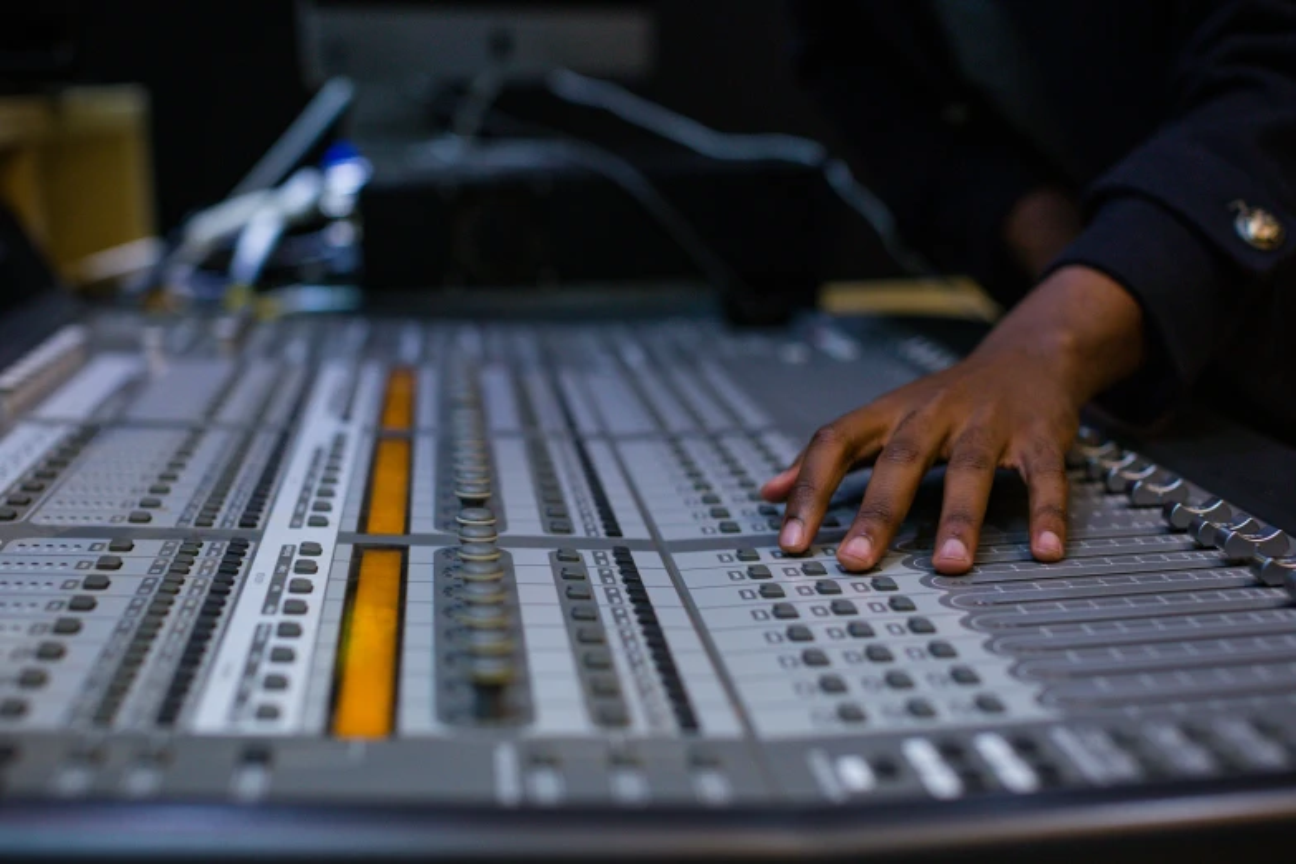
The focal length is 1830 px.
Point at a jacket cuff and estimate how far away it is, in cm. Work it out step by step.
Pixel: (1161, 297)
Opposite edges: (1134, 197), (1182, 394)
Size in the image = sqrt((1182 - 1134)^2 + (394 - 197)^2) = 203 px
Physical size ≈ 13.2 cm
Distance = focal length * physical size / size in the image = 1830 * 13.2 / 203 = 119.0 cm
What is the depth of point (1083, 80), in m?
1.512
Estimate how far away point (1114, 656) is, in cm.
90.5
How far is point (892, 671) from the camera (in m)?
0.884
